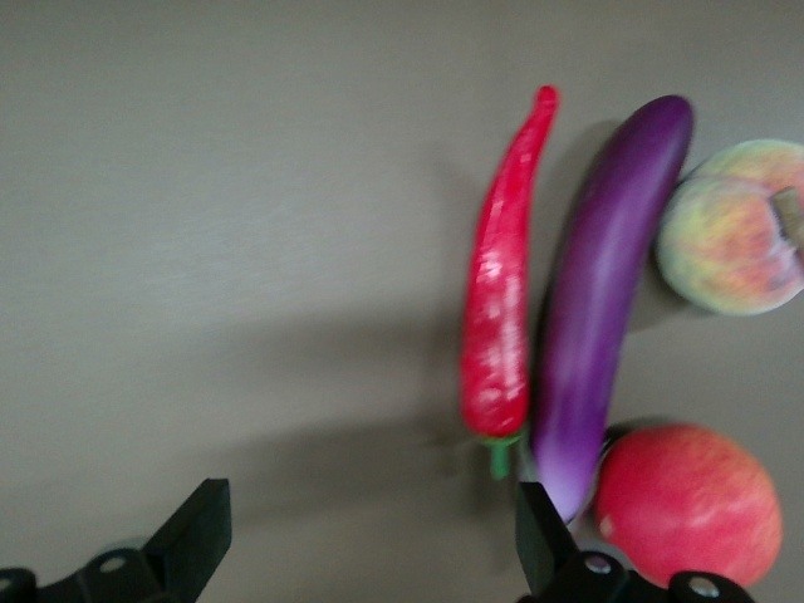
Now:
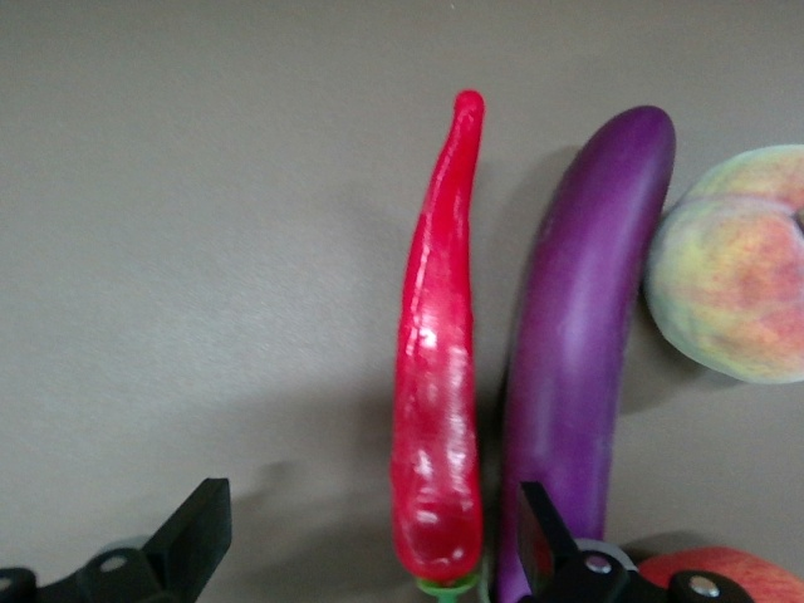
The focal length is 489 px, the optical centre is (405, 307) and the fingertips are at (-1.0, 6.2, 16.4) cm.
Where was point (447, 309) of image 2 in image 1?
[510, 250]
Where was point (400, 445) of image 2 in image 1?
[470, 345]
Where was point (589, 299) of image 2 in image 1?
[616, 249]
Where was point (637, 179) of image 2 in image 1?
[660, 158]
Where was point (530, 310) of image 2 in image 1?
[571, 253]
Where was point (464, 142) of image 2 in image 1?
[537, 125]
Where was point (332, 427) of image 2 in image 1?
[415, 331]
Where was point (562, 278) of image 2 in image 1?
[597, 231]
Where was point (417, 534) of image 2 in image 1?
[480, 405]
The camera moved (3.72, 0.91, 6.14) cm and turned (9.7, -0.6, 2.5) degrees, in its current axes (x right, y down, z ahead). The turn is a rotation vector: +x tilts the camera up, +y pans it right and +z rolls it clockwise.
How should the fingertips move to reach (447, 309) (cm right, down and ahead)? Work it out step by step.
In image 1: (510, 250)
Lens distortion: small
Without the rotation = (510, 250) rotated by (-9.7, 0.6, -2.5) degrees = (514, 328)
Disparity in x = 514 - 447 = 67 px
Pixels from centre = 514 - 405 = 109 px
Depth = (focal length · move right - pixels from centre · move ahead) / disparity = (489 · 3.72 - 109 · 6.14) / 67 = (1819.08 - 669.26) / 67 = 1149.82 / 67 = 17.2 cm
Right of the camera = (x - centre x) · depth / focal length = (447 - 405) · 17.2 / 489 = 1.5 cm
Down from the camera = (y - centre y) · depth / focal length = (309 - 307) · 17.2 / 489 = 0.1 cm
Offset = (right, down, depth) - fingertips = (1.5, 0.1, 17.2) - (-1.0, 6.2, 16.4) = (2.5, -6.1, 0.8) cm
Between the fingers? no
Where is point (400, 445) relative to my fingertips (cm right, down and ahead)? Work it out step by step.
In image 1: (470, 345)
Lens distortion: small
Without the rotation = (470, 345) rotated by (-9.7, 0.6, -2.5) degrees = (481, 427)
Disparity in x = 481 - 400 = 81 px
Pixels from centre = 481 - 405 = 76 px
Depth = (focal length · move right - pixels from centre · move ahead) / disparity = (489 · 3.72 - 76 · 6.14) / 81 = (1819.08 - 466.64) / 81 = 1352.44 / 81 = 16.7 cm
Right of the camera = (x - centre x) · depth / focal length = (400 - 405) · 16.7 / 489 = -0.2 cm
Down from the camera = (y - centre y) · depth / focal length = (445 - 307) · 16.7 / 489 = 4.7 cm
Offset = (right, down, depth) - fingertips = (-0.2, 4.7, 16.7) - (-1.0, 6.2, 16.4) = (0.8, -1.5, 0.3) cm
Between the fingers? maybe
